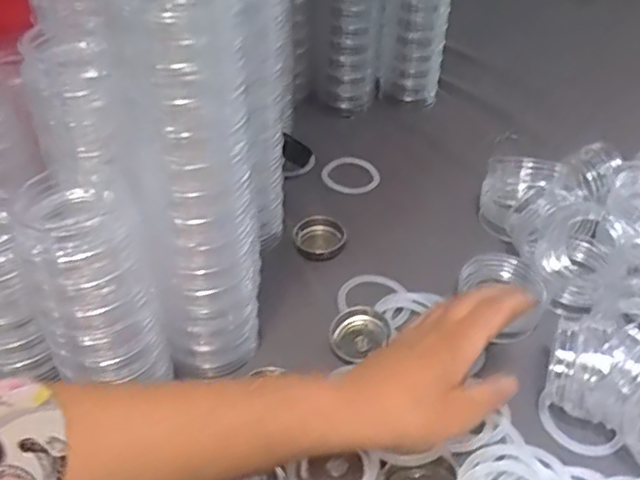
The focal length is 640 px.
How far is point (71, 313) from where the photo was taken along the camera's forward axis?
34.9cm

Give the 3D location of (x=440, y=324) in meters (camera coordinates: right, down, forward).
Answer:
(0.070, 0.049, 0.371)

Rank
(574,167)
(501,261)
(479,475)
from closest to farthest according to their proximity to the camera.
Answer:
(479,475) → (501,261) → (574,167)

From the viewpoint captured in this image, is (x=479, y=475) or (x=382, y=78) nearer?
(x=479, y=475)

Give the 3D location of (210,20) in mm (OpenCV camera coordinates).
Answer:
(-52, -104, 302)

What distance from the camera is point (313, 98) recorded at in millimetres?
775

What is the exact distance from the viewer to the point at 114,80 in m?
0.343

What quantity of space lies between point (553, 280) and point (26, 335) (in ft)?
1.294

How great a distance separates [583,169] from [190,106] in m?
0.416

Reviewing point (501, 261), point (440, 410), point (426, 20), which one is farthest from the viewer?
point (426, 20)

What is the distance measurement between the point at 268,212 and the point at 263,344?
118 millimetres

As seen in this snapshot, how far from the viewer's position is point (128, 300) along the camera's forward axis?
353 millimetres

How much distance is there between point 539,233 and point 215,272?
276mm

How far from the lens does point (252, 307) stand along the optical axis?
44.0 centimetres

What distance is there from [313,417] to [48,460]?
0.406 ft

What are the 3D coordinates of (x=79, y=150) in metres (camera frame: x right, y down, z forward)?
(-0.141, -0.053, 0.373)

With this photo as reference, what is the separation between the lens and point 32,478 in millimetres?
265

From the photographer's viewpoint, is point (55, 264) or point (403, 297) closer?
point (55, 264)

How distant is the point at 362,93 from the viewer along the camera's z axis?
2.457ft

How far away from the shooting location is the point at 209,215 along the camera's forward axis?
36.1 centimetres

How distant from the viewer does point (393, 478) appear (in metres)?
0.397

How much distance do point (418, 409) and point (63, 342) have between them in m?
0.210

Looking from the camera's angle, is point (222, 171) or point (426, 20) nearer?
point (222, 171)
